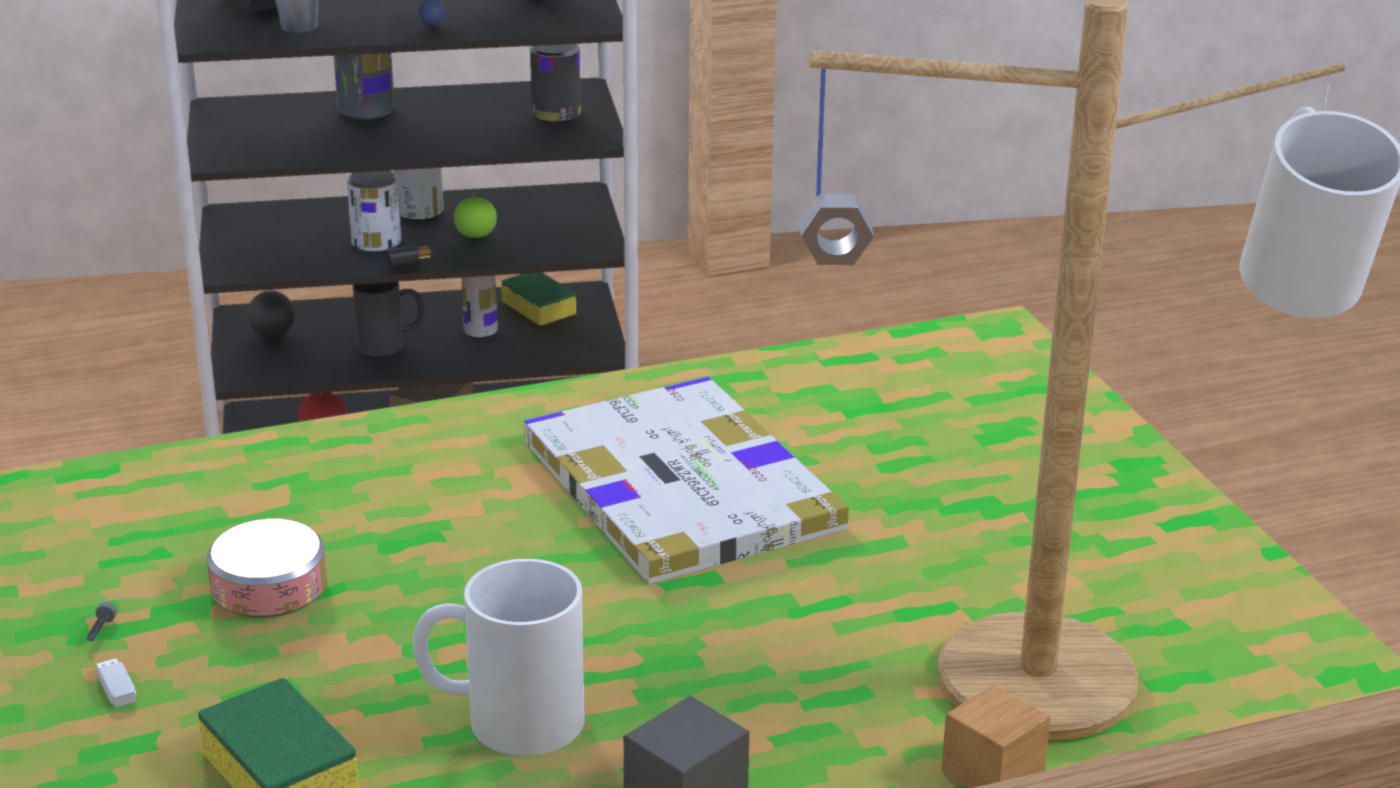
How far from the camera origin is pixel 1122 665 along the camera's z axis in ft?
4.994

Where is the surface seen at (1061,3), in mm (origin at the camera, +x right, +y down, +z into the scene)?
(676, -730, 4116)

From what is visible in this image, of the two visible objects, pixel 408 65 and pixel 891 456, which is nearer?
pixel 891 456

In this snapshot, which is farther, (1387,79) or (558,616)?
(1387,79)

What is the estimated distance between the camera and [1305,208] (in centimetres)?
129.0

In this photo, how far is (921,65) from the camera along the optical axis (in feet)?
4.269

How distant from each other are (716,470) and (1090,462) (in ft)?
1.016

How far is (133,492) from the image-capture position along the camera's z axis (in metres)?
1.735

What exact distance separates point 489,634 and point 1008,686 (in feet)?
1.179

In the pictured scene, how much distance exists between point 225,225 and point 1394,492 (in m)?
1.860

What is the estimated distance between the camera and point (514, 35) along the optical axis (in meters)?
3.106

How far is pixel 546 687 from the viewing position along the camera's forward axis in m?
1.429

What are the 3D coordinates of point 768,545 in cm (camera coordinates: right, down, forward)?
(5.2, 11.5, 166.6)

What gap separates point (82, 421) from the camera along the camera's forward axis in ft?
11.769

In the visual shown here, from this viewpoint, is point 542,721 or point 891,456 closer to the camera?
point 542,721

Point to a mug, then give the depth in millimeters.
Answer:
[1315, 224], 1293 millimeters

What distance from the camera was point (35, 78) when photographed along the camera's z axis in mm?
3863

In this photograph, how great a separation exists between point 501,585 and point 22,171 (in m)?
2.749
